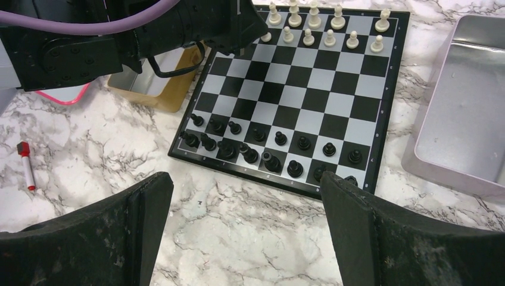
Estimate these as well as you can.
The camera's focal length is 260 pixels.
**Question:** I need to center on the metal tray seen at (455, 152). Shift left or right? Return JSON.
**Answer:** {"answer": "right"}

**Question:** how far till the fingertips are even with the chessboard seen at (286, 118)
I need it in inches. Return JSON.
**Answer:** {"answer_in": 6.7}

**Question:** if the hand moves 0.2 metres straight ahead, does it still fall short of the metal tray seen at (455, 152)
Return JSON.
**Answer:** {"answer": false}

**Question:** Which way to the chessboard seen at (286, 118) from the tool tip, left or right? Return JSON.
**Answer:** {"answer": "right"}

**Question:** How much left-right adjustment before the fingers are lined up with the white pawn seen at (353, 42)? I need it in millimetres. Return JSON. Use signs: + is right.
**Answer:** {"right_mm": 143}

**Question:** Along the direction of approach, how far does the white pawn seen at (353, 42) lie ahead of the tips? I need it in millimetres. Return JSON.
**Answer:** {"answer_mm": 253}

